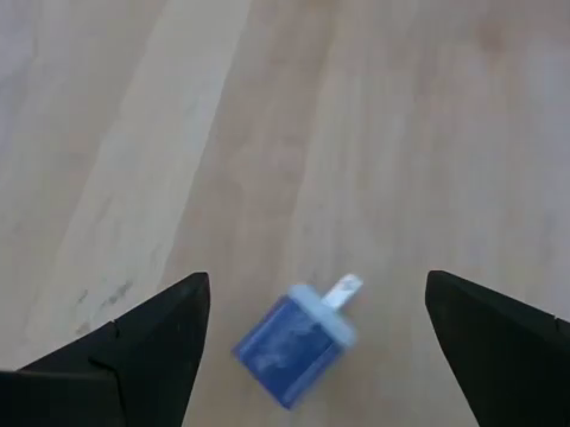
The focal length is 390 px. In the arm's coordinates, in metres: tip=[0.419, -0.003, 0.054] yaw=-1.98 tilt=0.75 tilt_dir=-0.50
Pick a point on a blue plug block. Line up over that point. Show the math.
Blue plug block: pixel (292, 336)
Going straight down, the gripper lands at: (306, 299)
Offset right in the picture ≈ -0.005 m
Offset up in the picture ≈ -0.011 m
Picture right, in the arm's axes = (cos(yaw), sin(yaw)) = (cos(-1.98), sin(-1.98)) = (-0.398, -0.917)
Picture up, in the arm's axes = (-sin(yaw), cos(yaw)) = (0.917, -0.398)
Move = offset right × picture right + offset up × picture up = -0.005 × (-0.398, -0.917) + (-0.011) × (0.917, -0.398) = (-0.008, 0.009) m
Target = tip + move = (0.419, -0.003) + (-0.008, 0.009) = (0.411, 0.006) m
Distance to move = √((-0.008)² + 0.009²) = 0.012 m
Already lined up (within 0.02 m)? 0.012 < 0.02, so yes
